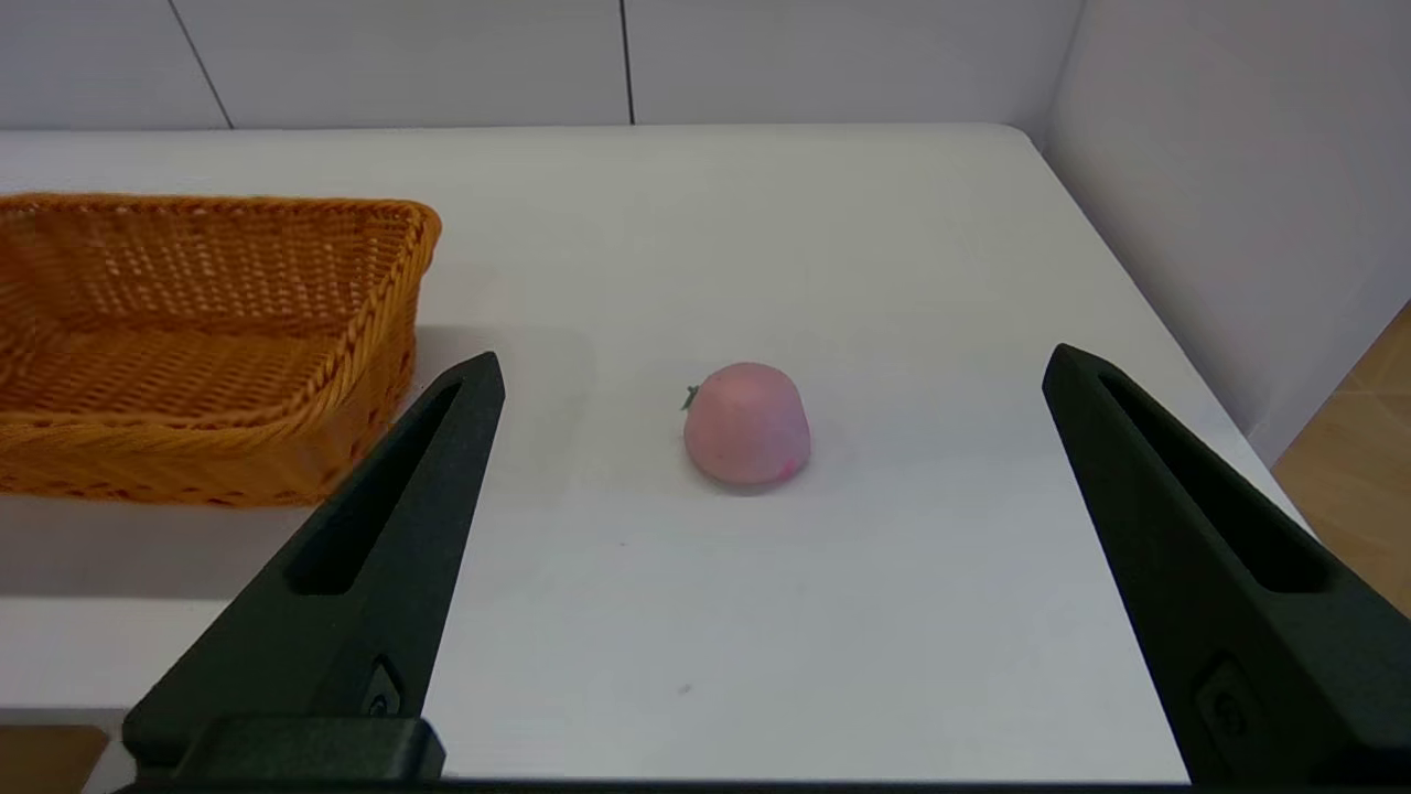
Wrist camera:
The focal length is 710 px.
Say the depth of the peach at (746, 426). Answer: around 29.9 centimeters
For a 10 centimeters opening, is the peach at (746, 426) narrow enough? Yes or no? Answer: yes
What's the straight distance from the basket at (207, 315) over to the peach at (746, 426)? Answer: around 34.0 centimeters
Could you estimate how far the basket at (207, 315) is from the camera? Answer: around 41.9 centimeters
